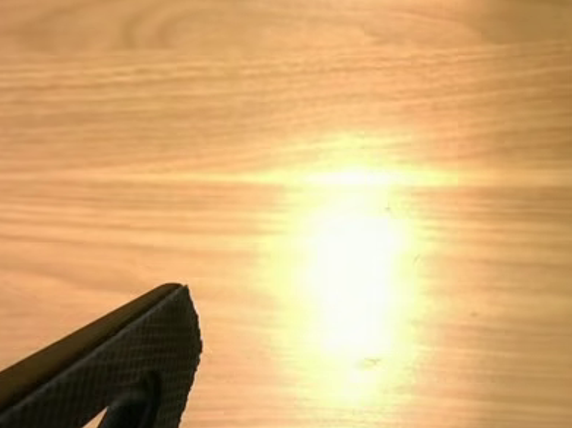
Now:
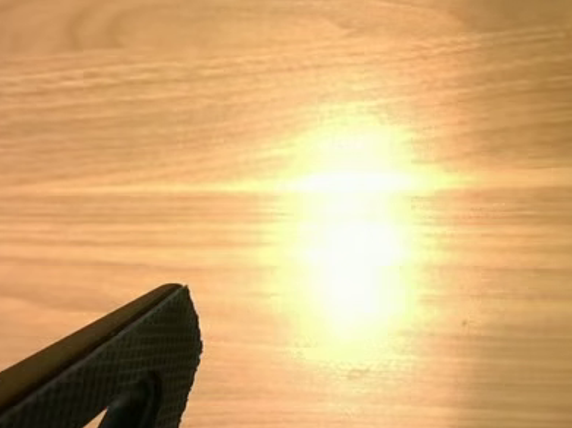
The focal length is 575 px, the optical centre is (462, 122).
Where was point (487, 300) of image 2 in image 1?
[496, 293]
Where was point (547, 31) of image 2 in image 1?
[557, 44]
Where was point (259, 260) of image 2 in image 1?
[281, 248]
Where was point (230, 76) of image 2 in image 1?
[267, 76]
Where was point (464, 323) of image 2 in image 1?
[473, 315]
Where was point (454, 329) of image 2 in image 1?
[463, 320]
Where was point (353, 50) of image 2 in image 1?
[380, 56]
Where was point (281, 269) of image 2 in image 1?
[302, 258]
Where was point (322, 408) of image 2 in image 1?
[333, 396]
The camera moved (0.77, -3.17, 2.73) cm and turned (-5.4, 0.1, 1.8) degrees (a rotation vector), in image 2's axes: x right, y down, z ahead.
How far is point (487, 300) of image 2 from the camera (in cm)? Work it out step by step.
In image 1: (496, 293)
Lens distortion: small
Without the rotation = (496, 293) rotated by (5.4, -0.1, -1.8) degrees = (499, 234)
Disparity in y = 234 - 300 = -66 px
Pixels from centre = 234 - 122 = 112 px
Depth = (focal length · move down - pixels from centre · move ahead) / disparity = (575 · (-3.17) - 112 · 2.73) / (-66) = (-1822.75 - 305.76) / (-66) = -2128.51 / (-66) = 32.3 cm
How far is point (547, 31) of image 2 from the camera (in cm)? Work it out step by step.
In image 1: (557, 44)
Lens distortion: small
Without the rotation = (557, 44) rotated by (5.4, -0.1, -1.8) degrees = (554, -15)
Disparity in y = -15 - 31 = -46 px
Pixels from centre = -15 - 122 = -137 px
Depth = (focal length · move down - pixels from centre · move ahead) / disparity = (575 · (-3.17) - (-137) · 2.73) / (-46) = (-1822.75 - (-374.01)) / (-46) = -1448.74 / (-46) = 31.5 cm
